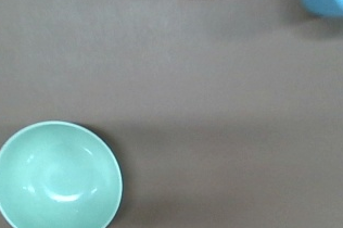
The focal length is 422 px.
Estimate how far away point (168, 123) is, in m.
0.473
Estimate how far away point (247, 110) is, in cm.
46.9
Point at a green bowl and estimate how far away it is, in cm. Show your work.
Position in the image: (56, 181)
Opposite edges: (13, 227), (100, 139)
Apparent size = √((100 − 13)² + (227 − 139)²) = 124 px
True size ≈ 13.5 cm
Distance from the camera = focal length × true size ÷ apparent size = 422 × 13.5 ÷ 124 = 45.9 cm
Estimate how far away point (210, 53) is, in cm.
45.4
